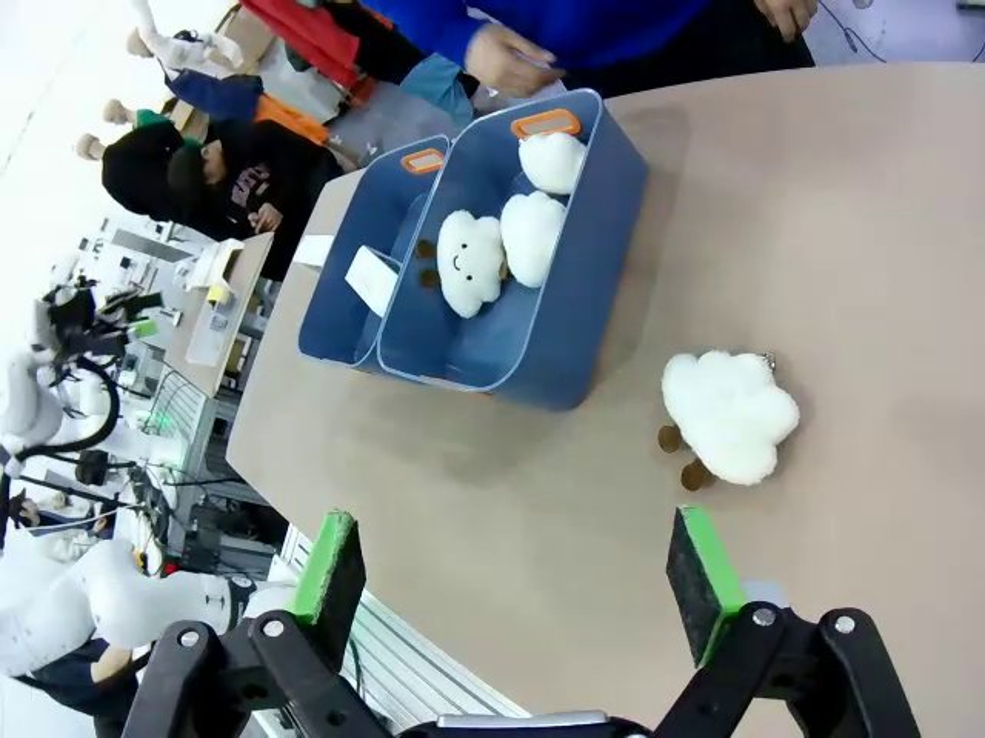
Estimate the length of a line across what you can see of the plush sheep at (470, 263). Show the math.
Physical size ≈ 10.1 cm
Opposite edges: (470, 216), (470, 317)
Size in the image = 317 − 216 = 101 px
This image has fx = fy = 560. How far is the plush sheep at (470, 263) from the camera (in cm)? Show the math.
Depth = focal length × physical size / size in the image = 560 × 10.1 / 101 = 56.0 cm
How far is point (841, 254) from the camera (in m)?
0.336
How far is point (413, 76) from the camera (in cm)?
217.3
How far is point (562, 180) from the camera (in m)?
0.486
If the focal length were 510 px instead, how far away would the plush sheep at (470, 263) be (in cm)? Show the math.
Depth = focal length × physical size / size in the image = 510 × 10.1 / 101 = 51.0 cm
